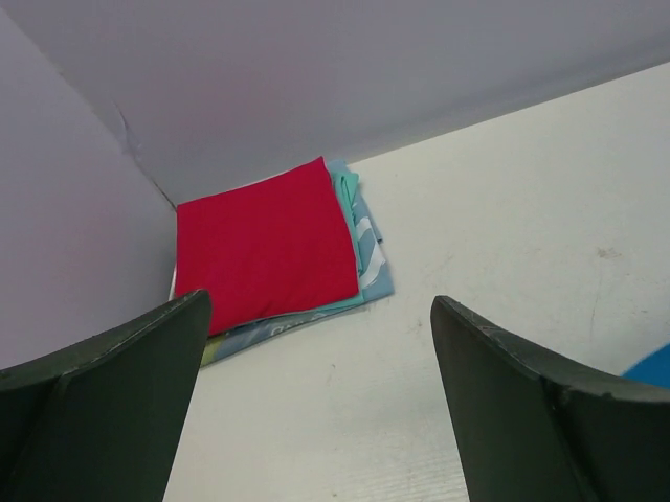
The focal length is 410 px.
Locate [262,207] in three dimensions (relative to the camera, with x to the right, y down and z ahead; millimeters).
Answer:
(-89, -61, 522)

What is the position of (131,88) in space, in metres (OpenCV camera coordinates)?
(-0.261, -0.217, 0.528)

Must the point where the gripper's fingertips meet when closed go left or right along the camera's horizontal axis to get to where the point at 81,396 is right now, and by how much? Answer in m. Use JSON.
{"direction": "left", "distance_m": 0.042}

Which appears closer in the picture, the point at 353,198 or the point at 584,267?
the point at 584,267

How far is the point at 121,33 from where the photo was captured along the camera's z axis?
1.566 feet

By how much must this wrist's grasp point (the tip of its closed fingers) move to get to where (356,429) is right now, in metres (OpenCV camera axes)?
(0.026, 0.139, 0.219)

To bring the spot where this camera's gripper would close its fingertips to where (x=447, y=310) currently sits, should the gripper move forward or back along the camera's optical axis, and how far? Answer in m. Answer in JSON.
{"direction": "back", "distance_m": 0.019}

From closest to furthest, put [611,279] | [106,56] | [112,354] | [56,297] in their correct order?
[112,354] < [611,279] < [56,297] < [106,56]

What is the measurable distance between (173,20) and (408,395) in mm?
484

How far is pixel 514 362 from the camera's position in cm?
8.6

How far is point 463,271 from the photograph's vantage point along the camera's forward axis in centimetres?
43.4

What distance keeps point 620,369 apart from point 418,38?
425 mm

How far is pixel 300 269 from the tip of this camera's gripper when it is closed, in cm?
30.4

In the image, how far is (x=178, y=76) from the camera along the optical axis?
522 mm

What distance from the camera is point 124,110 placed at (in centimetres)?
55.0

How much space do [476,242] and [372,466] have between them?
0.253m

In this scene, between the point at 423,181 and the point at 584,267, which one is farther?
the point at 423,181

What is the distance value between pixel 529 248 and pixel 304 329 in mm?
253

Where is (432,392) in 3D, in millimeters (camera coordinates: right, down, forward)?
(89, 123, 367)

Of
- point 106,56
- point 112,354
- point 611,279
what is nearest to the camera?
point 112,354

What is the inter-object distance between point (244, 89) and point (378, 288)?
1.051 ft

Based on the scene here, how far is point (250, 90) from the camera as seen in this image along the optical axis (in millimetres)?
545

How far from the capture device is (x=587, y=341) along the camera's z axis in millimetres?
352

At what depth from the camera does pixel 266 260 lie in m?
0.470

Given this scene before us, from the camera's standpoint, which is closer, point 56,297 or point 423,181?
point 56,297

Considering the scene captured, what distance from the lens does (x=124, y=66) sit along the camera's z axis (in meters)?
0.506

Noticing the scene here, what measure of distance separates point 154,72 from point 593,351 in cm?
57.1
